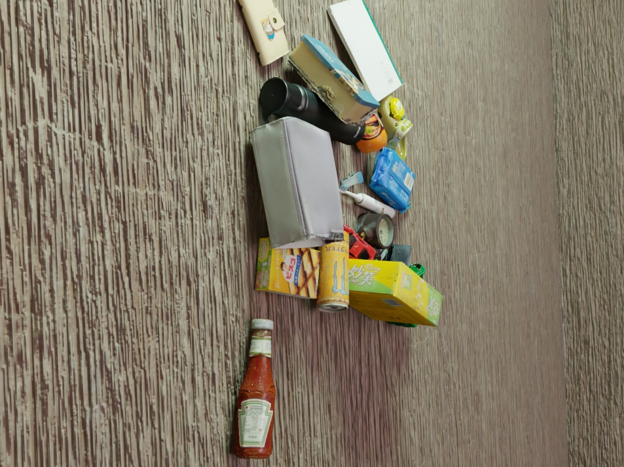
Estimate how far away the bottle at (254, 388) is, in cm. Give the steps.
Endpoints: (260, 318), (251, 458)
Physical size ≈ 21.5 cm
Size in the image = √((260 − 251)² + (458 − 318)²) = 140 px
Focal length ≈ 600 px
Distance from the camera = focal length × physical size / size in the image = 600 × 21.5 / 140 = 92.1 cm
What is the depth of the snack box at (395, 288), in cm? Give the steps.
Endpoints: (349, 287), (442, 296)
Physical size ≈ 18.5 cm
Size in the image = √((442 − 349)² + (296 − 287)²) = 93 px
Distance from the camera = focal length × physical size / size in the image = 600 × 18.5 / 93 = 119.4 cm
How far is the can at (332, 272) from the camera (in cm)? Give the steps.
Endpoints: (343, 232), (343, 310)
Physical size ≈ 14.3 cm
Size in the image = 310 − 232 = 78 px
Distance from the camera = focal length × physical size / size in the image = 600 × 14.3 / 78 = 110.0 cm
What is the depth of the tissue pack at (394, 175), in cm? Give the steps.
Endpoints: (384, 147), (404, 212)
Physical size ≈ 15.1 cm
Size in the image = √((404 − 384)² + (212 − 147)²) = 68 px
Distance from the camera = focal length × physical size / size in the image = 600 × 15.1 / 68 = 133.2 cm
